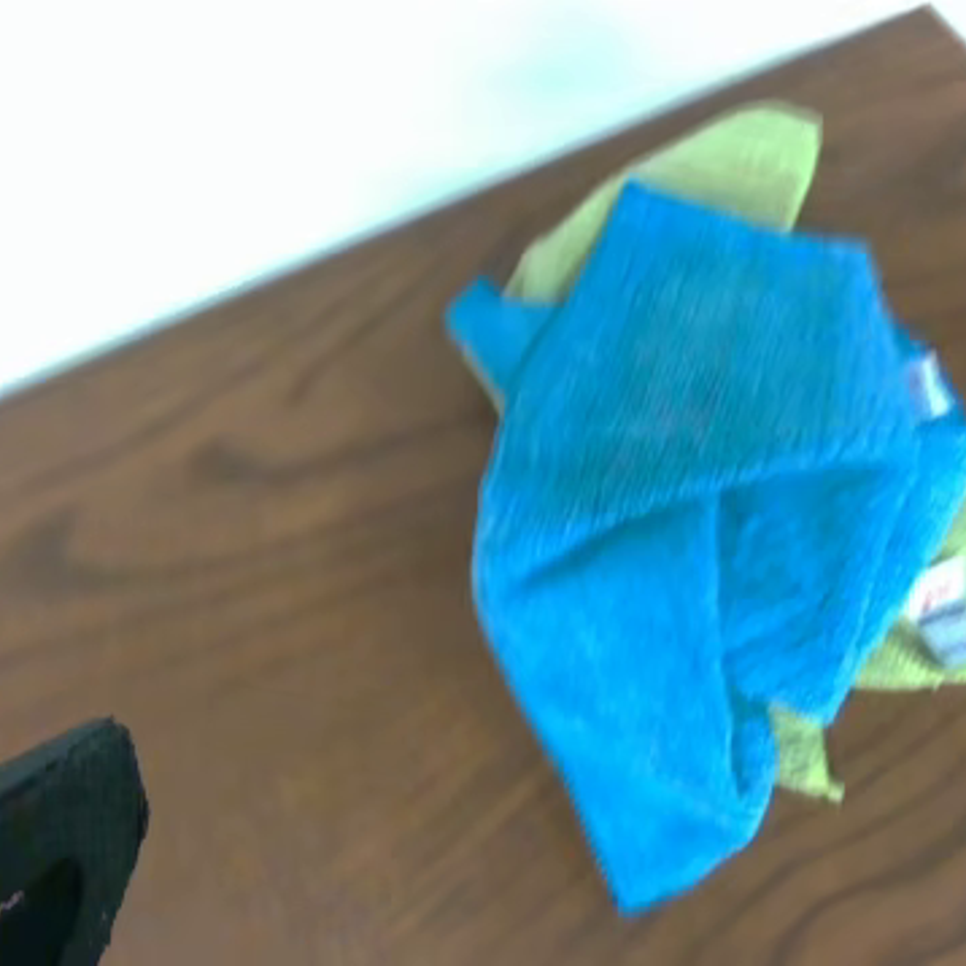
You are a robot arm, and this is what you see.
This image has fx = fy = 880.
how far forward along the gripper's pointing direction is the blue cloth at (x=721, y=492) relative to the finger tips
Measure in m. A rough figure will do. ~0.18m
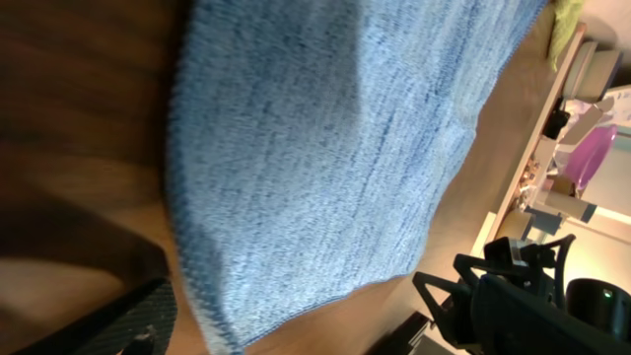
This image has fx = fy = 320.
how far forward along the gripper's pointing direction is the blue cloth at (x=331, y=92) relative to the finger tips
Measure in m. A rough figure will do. ~0.06m
